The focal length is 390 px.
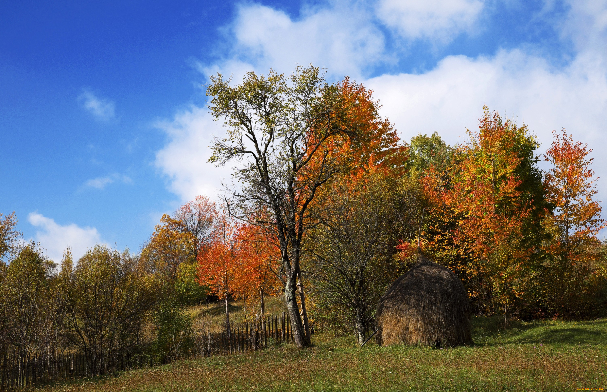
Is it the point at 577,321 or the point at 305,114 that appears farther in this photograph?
the point at 577,321

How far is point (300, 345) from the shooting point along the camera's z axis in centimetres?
1827

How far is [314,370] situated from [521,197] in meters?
22.8

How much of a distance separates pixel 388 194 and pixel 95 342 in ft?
67.2

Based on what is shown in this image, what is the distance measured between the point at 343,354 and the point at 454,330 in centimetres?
495

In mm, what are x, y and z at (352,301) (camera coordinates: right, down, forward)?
(2489, 5361, 19750)

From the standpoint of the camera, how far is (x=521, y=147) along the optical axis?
102 ft

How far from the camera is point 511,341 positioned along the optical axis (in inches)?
767

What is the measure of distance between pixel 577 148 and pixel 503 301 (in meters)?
12.5

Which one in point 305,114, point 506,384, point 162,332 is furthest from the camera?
point 162,332

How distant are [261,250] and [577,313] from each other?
73.3 feet

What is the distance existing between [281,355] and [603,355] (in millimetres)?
12010

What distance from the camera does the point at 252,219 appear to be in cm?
1964

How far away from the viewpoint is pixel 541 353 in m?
14.4

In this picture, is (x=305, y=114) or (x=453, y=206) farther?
(x=453, y=206)

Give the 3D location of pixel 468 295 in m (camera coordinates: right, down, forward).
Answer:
(10.44, 6.30, 24.67)

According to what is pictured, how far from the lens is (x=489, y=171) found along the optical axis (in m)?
25.6

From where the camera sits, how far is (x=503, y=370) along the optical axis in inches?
451

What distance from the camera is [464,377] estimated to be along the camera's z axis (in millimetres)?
10945

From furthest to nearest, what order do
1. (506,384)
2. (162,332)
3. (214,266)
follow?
(214,266)
(162,332)
(506,384)

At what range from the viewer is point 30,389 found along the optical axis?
1903 cm

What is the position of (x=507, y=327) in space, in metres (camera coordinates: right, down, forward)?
(12.31, 7.98, 23.64)

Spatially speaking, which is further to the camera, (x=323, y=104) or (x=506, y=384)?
(x=323, y=104)
